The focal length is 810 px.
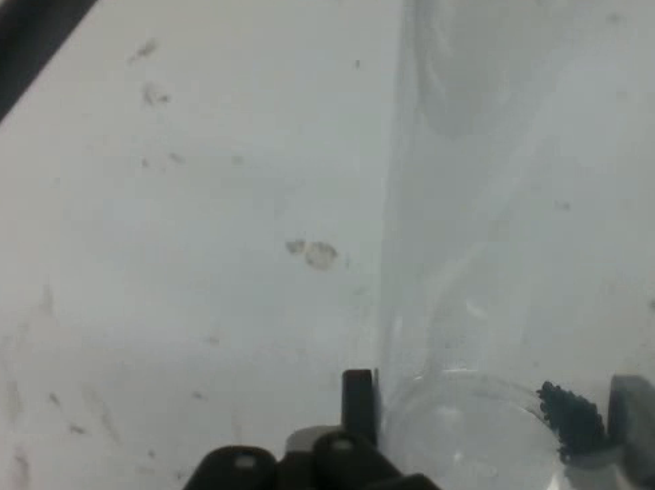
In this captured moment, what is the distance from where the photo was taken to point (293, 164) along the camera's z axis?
13.88 inches

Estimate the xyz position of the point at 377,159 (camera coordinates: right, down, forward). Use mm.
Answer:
(22, -38, 355)

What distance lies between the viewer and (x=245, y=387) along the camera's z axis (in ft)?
0.908

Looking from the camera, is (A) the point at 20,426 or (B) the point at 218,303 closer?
(A) the point at 20,426

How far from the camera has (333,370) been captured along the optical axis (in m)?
0.281

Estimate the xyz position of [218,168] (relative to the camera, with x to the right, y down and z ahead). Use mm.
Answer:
(-47, -33, 351)

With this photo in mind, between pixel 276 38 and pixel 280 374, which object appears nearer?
pixel 280 374

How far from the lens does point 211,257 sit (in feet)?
1.040

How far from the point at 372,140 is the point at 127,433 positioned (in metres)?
0.168

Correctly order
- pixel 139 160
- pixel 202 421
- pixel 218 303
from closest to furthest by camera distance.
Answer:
pixel 202 421 → pixel 218 303 → pixel 139 160

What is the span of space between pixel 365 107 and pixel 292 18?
8.2 cm

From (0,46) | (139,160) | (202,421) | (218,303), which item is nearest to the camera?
(202,421)

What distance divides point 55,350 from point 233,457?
180 mm

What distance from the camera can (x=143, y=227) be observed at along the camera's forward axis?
0.328m

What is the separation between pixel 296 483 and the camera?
131mm

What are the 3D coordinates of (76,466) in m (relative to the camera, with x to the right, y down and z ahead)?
(-0.079, 0.070, 0.258)

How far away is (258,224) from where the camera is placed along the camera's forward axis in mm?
328

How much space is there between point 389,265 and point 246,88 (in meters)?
0.130

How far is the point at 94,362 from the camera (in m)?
0.284

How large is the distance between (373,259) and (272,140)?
83 millimetres

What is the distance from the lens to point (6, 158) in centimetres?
35.5

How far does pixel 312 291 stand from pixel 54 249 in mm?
102

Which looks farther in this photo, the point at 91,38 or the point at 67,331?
the point at 91,38
